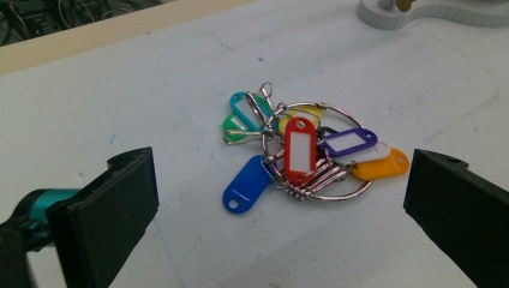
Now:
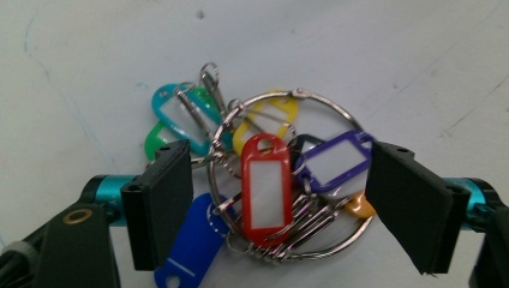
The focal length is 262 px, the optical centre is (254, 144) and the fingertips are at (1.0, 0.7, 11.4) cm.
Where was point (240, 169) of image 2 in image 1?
[283, 139]
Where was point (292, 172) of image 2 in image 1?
[316, 142]
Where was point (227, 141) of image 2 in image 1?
[275, 126]
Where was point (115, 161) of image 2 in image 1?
[203, 133]
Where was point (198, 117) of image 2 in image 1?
[258, 111]
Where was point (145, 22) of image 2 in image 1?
[226, 60]
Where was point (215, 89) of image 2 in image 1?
[269, 98]
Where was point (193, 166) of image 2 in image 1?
[253, 137]
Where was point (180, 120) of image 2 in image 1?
[246, 112]
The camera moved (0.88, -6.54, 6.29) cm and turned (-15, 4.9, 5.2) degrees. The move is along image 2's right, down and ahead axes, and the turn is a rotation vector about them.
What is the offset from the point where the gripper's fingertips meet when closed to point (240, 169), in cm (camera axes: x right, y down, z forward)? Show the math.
Match in image 1: (283, 139)
Lens distortion: small
With the camera's turn undone = (283, 139) rotated by (15, -4.9, -5.2) degrees = (257, 67)
Shift in y = 67 - 169 = -102 px
Pixels from centre = 67 - 144 = -77 px
Depth = (focal length * move down - pixels from centre * move ahead) / shift = (262 * (-6.54) - (-77) * 6.29) / (-102) = (-1713.48 - (-484.33)) / (-102) = -1229.15 / (-102) = 12.1 cm
Right of the camera = (x - centre x) * depth / focal length = (240 - 254) * 12.1 / 262 = -0.6 cm
Down from the camera = (y - centre y) * depth / focal length = (169 - 144) * 12.1 / 262 = 1.2 cm
From the fingertips = (right, down, depth) - fingertips = (-0.6, 1.2, 12.1) - (1.0, 0.7, 11.4) = (-1.6, 0.5, 0.7) cm
Between the fingers? maybe
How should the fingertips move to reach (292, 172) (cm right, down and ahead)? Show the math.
Match in image 1: (316, 142)
Lens distortion: small
With the camera's turn undone = (316, 142) rotated by (15, -4.9, -5.2) degrees = (291, 67)
Shift in y = 67 - 172 = -105 px
Pixels from centre = 67 - 144 = -77 px
Depth = (focal length * move down - pixels from centre * move ahead) / shift = (262 * (-6.54) - (-77) * 6.29) / (-105) = (-1713.48 - (-484.33)) / (-105) = -1229.15 / (-105) = 11.7 cm
Right of the camera = (x - centre x) * depth / focal length = (292 - 254) * 11.7 / 262 = 1.7 cm
Down from the camera = (y - centre y) * depth / focal length = (172 - 144) * 11.7 / 262 = 1.3 cm
From the fingertips = (right, down, depth) - fingertips = (1.7, 1.3, 11.7) - (1.0, 0.7, 11.4) = (0.7, 0.6, 0.3) cm
Between the fingers? yes
